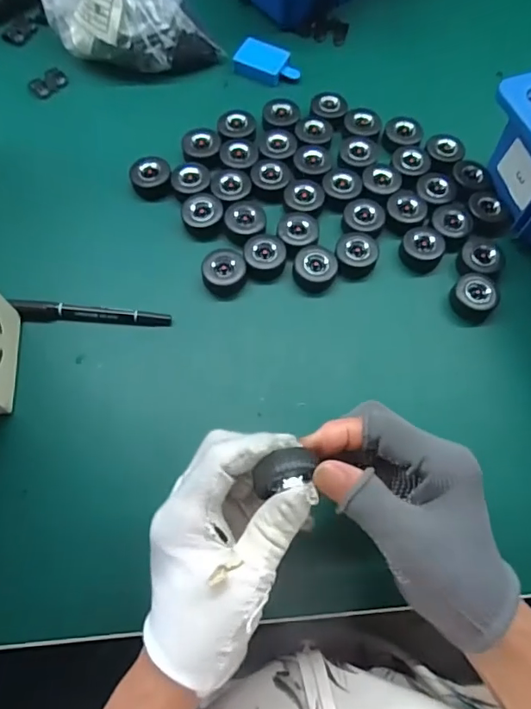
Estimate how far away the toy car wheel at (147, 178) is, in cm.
46.6
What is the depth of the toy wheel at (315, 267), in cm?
43.1
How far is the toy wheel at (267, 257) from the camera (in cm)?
43.7
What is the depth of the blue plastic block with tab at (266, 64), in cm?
52.9
